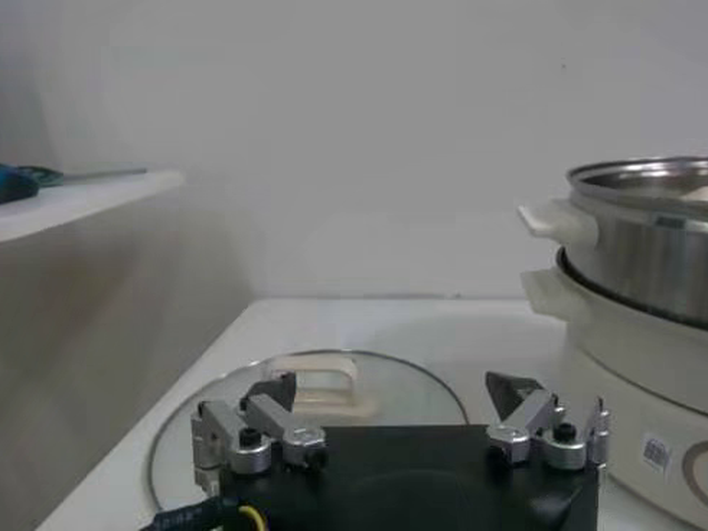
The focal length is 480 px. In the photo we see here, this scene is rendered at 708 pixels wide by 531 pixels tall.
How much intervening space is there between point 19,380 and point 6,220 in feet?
2.16

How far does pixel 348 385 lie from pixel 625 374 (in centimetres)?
21.9

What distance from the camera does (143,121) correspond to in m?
0.70

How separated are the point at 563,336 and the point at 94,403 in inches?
31.33

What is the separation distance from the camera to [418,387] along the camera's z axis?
48.5cm

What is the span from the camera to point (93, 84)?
691 millimetres

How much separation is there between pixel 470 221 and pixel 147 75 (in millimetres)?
504

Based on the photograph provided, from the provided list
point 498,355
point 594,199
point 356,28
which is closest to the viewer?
point 594,199

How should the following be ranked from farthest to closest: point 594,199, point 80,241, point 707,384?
point 80,241
point 594,199
point 707,384

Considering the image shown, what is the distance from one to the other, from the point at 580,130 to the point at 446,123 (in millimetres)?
178

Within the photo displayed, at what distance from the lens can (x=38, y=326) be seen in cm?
82.5

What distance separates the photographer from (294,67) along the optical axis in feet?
2.12

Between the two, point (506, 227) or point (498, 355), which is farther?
point (506, 227)

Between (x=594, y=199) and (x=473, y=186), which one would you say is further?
(x=473, y=186)

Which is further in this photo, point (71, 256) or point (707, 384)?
point (71, 256)

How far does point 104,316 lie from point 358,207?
0.47 m

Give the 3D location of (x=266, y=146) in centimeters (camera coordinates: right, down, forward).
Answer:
(-12.6, -17.0, 68.5)

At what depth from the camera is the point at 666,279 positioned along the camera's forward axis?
27.2cm

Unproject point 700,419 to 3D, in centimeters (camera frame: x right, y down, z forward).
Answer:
(20.9, 9.3, 27.6)

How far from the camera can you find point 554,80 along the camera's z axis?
1.997ft

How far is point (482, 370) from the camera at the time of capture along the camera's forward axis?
0.52 metres

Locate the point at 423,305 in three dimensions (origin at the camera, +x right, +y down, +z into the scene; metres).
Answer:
(0.103, 0.059, 0.697)

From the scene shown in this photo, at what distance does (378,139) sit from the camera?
0.66 m
